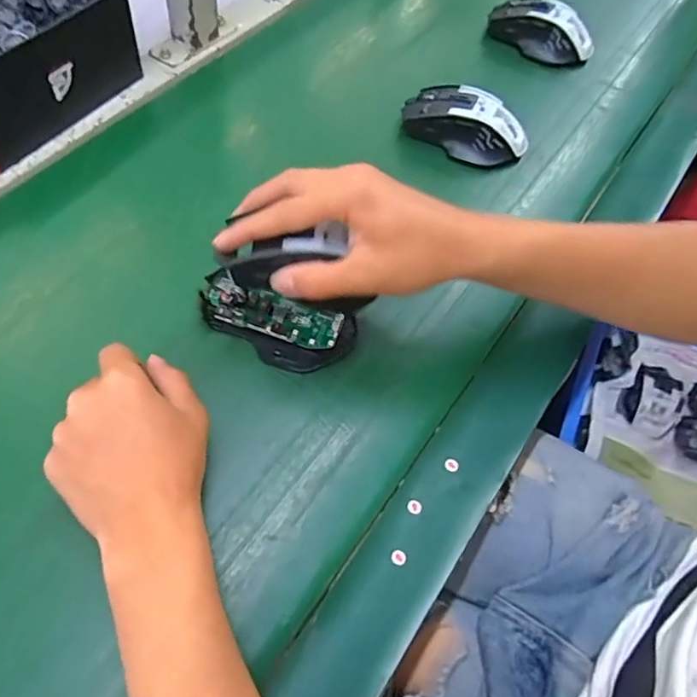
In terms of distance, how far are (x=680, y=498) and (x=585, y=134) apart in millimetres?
511

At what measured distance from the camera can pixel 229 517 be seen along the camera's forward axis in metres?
0.329

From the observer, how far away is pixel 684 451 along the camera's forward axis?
32.40 inches

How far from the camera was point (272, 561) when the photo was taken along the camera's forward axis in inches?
12.62

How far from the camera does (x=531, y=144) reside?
542mm

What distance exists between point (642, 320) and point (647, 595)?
0.219 metres

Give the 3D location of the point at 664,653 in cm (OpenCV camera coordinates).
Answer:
(20.8, 20.5, 40.7)

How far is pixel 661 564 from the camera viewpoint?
47.4 cm

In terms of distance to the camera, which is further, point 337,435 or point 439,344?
point 439,344

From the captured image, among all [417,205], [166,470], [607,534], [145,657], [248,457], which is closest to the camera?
[145,657]

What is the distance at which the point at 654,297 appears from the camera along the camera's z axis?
376mm

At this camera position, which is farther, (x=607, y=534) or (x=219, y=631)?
(x=607, y=534)

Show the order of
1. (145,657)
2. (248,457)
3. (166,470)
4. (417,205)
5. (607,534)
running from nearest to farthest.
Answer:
(145,657)
(166,470)
(417,205)
(248,457)
(607,534)

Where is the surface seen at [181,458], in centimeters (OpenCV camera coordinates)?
(-9.0, 5.8, 28.5)

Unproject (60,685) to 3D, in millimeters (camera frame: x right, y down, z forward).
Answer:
(-154, 179, 279)

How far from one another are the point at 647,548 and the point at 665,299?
21.6 centimetres

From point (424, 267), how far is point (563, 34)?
44.7cm

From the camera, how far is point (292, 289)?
32.8cm

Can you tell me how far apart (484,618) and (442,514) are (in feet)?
0.585

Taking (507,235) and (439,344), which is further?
(439,344)

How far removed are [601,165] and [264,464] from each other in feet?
1.399

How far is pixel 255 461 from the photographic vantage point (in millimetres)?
351

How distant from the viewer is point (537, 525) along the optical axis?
1.526 feet
